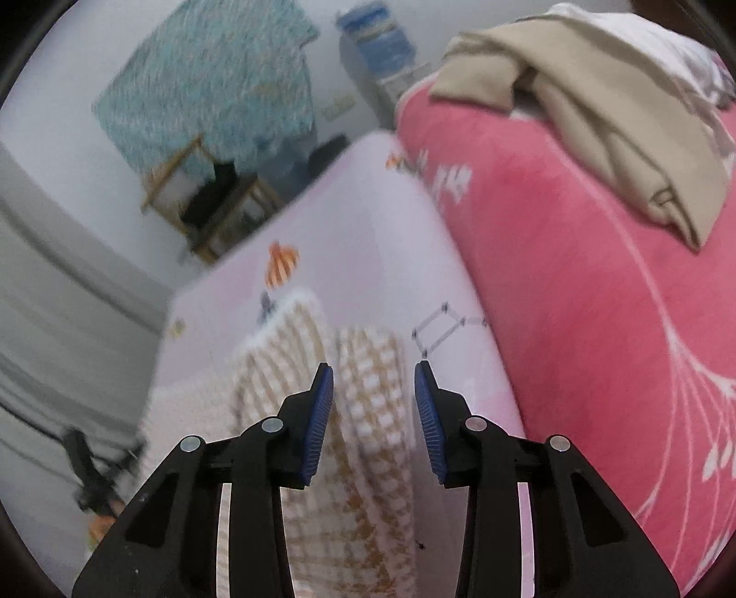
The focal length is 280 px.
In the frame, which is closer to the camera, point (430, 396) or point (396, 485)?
point (430, 396)

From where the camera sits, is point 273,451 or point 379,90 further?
point 379,90

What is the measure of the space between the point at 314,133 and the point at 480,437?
1.496 m

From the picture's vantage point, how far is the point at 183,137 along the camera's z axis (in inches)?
41.21

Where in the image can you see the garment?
(295,350)

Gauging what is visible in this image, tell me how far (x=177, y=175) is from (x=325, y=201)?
4.533 ft

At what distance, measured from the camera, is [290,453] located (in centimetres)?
6.7

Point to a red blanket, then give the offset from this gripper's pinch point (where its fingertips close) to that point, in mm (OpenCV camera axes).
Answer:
(575, 299), offset (105, -38, -8)

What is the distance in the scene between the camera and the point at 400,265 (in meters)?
0.203

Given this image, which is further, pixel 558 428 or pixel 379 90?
pixel 379 90

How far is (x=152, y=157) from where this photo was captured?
3.427 feet

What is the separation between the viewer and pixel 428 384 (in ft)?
0.327

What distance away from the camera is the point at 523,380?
132 mm

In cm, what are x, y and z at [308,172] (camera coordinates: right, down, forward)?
(-32.8, -65.0, 128.2)

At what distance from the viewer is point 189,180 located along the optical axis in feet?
3.955

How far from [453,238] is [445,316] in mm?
67

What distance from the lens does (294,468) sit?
0.201 feet

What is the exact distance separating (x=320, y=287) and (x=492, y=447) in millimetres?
214

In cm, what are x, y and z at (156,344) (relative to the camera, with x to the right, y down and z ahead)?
(-117.1, 22.2, 117.2)
